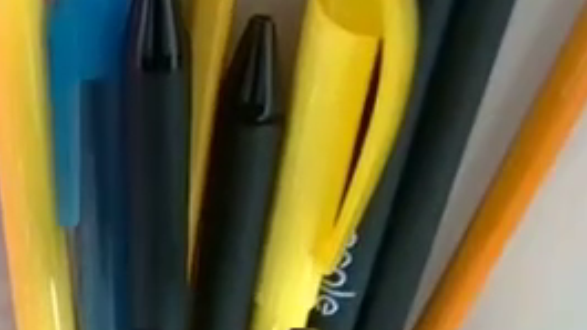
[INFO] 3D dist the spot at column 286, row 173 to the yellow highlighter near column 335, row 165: 0.8 cm.
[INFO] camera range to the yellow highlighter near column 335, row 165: 12.1 cm.
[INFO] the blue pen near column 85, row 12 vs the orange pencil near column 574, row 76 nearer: The blue pen.
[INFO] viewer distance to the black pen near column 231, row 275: 12.5 cm.
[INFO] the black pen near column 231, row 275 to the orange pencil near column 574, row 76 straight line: 6.7 cm.
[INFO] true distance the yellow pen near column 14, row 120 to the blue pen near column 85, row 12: 1.9 cm.
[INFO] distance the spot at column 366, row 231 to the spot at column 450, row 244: 2.6 cm.
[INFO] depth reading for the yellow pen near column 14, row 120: 10.3 cm.
